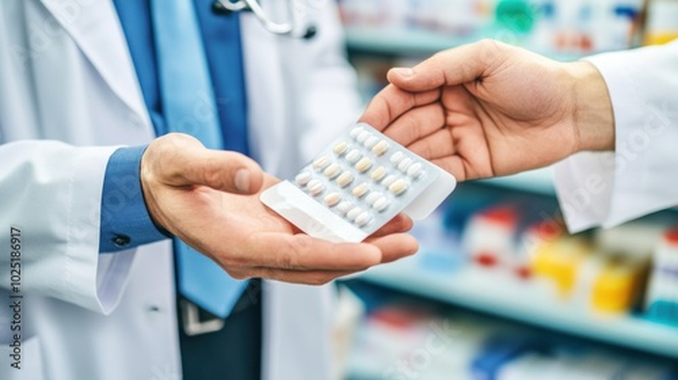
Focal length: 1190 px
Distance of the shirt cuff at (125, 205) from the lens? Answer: 769 millimetres
